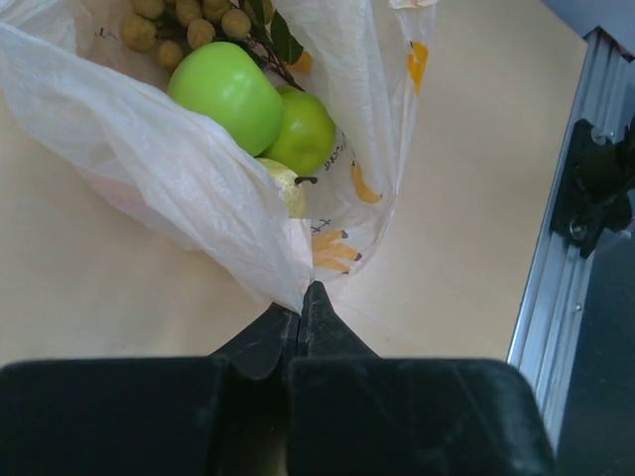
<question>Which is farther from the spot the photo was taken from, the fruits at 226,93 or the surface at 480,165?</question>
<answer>the surface at 480,165</answer>
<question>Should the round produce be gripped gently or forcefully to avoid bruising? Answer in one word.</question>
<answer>Gently</answer>
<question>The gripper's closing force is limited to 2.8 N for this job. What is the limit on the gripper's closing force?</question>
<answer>2.8 N</answer>
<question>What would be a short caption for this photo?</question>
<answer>Gripper holding open a bag of fruit</answer>
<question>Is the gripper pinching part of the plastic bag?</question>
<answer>Yes, by its edge</answer>
